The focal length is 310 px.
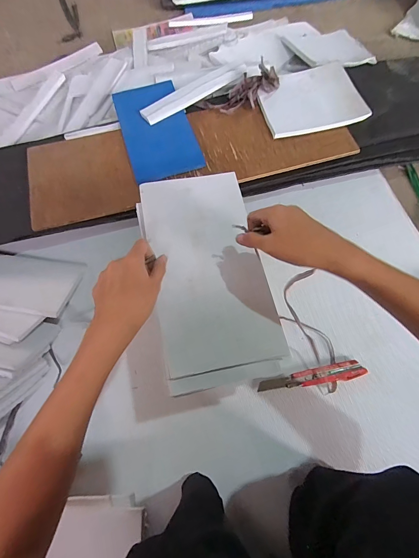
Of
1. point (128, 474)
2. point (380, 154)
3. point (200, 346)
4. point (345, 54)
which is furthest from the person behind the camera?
point (345, 54)

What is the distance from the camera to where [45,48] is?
101.7cm

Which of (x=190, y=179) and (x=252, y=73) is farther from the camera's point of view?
(x=252, y=73)

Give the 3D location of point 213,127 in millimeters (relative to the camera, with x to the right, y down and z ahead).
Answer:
(10, -345, 699)

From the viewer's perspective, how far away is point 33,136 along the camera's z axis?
80.8 centimetres

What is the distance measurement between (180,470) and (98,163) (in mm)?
622

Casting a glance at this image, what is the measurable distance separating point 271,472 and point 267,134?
67.1 cm

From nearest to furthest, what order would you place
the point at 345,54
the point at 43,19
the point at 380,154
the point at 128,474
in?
the point at 128,474
the point at 380,154
the point at 345,54
the point at 43,19

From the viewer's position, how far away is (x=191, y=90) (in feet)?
2.360

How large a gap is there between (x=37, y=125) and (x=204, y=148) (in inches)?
19.04

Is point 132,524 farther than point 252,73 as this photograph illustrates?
No

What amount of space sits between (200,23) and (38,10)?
0.578 metres

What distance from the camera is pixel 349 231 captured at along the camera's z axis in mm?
702

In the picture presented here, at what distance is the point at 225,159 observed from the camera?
26.18 inches

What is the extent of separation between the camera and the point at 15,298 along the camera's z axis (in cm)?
59.9

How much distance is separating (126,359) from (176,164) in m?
0.412

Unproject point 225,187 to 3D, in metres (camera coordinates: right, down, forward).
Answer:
(0.024, -0.137, 0.462)

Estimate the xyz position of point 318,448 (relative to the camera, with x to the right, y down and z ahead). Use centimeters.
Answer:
(18.7, 29.0, 52.8)

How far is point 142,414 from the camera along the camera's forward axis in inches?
21.84

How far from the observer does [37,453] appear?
9.17 inches

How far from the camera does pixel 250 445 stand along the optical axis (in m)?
0.539

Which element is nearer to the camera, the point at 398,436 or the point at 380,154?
the point at 398,436

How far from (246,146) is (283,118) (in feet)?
0.352
